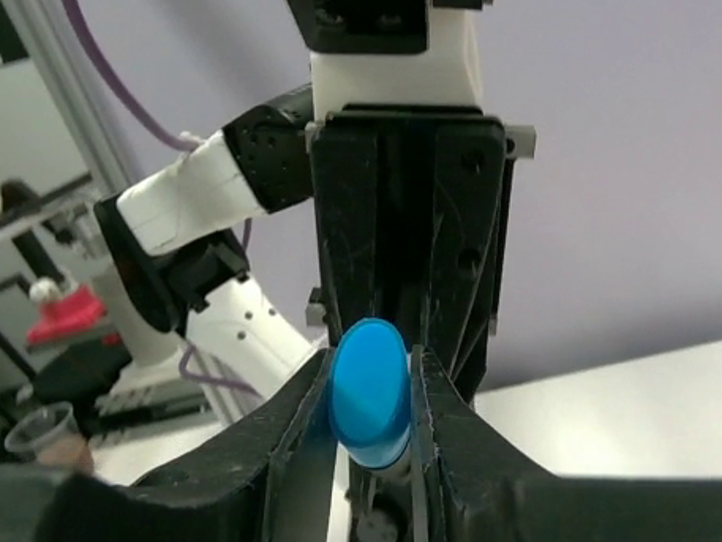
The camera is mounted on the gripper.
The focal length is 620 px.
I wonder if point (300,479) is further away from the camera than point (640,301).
no
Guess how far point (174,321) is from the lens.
51.1 cm
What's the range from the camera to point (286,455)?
9.3 cm
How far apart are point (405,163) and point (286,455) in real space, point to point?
12.9 cm
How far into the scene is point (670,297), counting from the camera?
75.0 cm
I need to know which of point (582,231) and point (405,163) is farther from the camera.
point (582,231)
